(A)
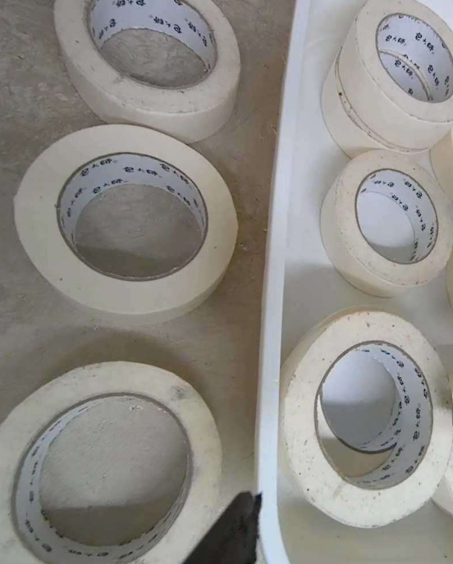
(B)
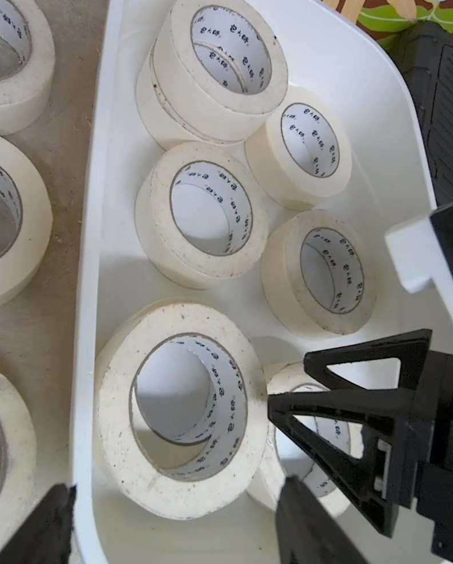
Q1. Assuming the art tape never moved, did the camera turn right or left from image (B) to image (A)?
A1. left

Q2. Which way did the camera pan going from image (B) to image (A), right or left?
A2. left

